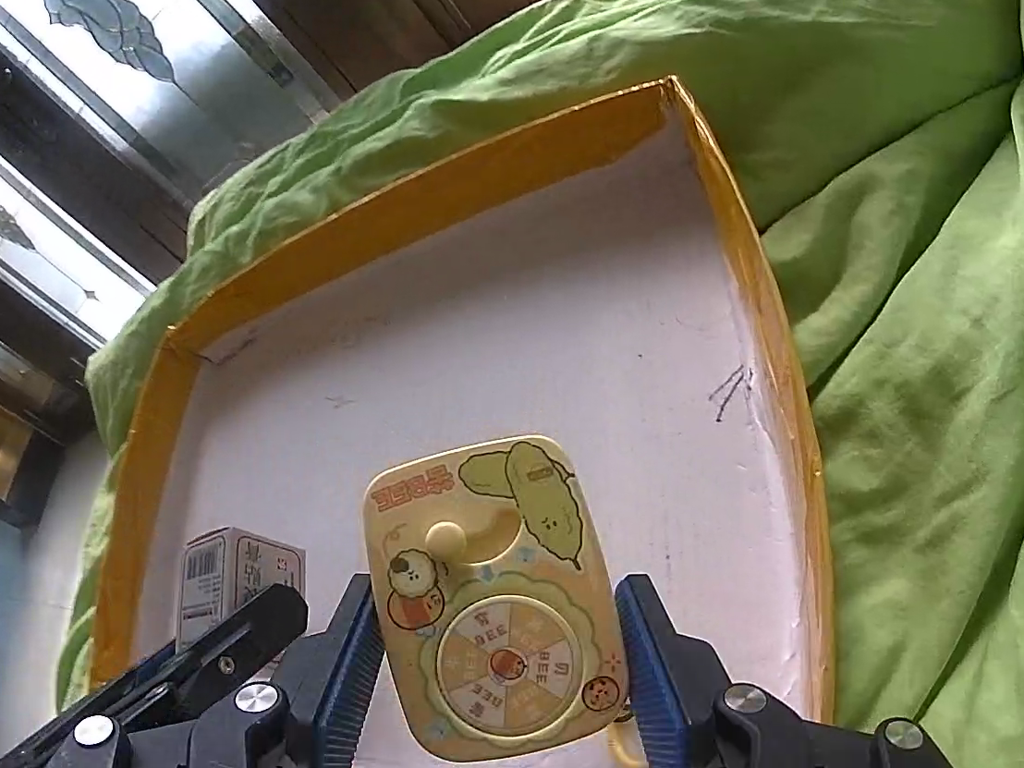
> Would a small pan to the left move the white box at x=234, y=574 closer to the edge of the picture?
no
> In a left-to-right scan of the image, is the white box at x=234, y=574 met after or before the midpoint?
before
